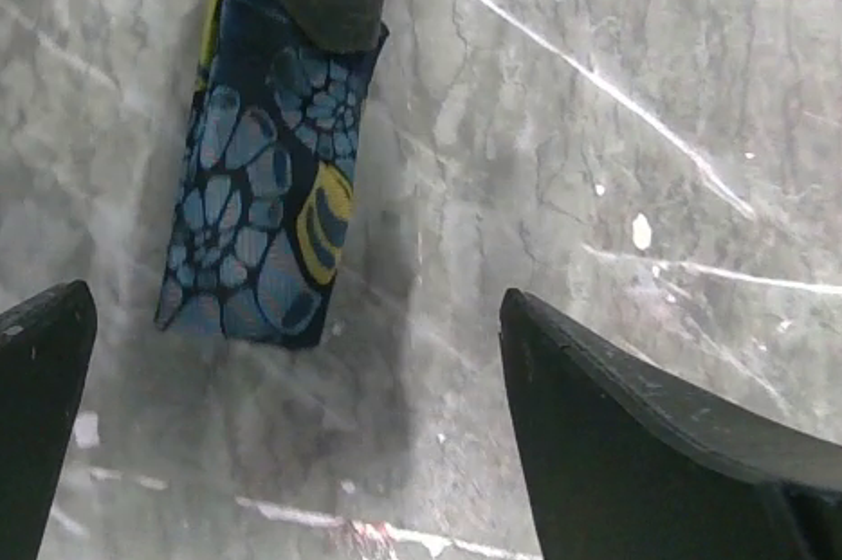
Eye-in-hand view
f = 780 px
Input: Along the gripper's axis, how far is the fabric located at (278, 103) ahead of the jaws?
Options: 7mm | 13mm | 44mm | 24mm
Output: 44mm
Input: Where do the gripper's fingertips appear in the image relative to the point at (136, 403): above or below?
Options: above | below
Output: above
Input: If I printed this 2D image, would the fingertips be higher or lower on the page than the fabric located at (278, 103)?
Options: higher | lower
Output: lower
